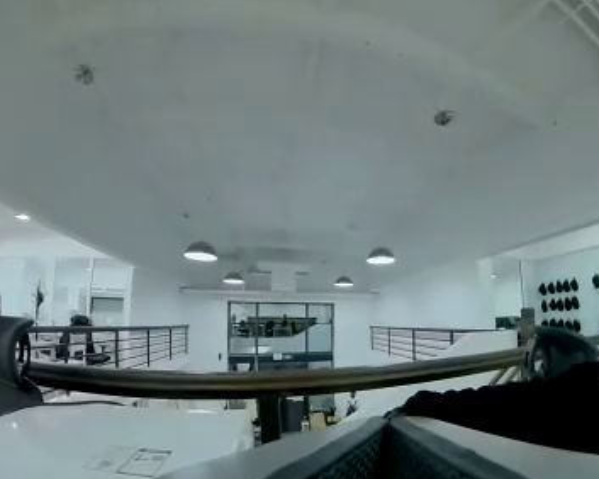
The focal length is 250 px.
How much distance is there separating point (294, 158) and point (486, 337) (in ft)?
10.700

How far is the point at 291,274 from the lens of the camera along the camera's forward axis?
625.4 centimetres

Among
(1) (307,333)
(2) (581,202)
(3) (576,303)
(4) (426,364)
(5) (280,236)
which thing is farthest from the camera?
(1) (307,333)

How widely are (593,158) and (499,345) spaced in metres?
2.377

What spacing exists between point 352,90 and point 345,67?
0.279m

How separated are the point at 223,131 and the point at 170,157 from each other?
84.3 centimetres

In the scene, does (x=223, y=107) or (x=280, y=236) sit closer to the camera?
(x=223, y=107)

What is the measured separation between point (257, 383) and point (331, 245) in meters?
5.115

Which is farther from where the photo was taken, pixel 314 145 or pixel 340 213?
pixel 340 213

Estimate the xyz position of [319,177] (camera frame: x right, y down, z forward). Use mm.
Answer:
(274, -906, 3815)

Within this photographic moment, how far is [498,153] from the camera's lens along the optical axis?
2.791 metres

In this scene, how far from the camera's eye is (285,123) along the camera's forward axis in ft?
9.906

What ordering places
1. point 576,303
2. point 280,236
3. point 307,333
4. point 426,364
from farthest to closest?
point 307,333 → point 280,236 → point 576,303 → point 426,364

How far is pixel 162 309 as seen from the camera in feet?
18.793

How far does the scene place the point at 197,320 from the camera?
659.2 centimetres

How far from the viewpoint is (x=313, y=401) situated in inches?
252.82

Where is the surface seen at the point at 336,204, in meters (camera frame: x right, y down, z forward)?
(0.608, -0.595, 4.358)

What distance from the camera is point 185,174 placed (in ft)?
12.252

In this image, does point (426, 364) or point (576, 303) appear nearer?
point (426, 364)

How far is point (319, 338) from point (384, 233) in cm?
326.8

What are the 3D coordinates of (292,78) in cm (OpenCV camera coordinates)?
(-14.0, -159.6, 251.1)

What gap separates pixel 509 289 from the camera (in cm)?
342.8

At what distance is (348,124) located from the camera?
2933 mm
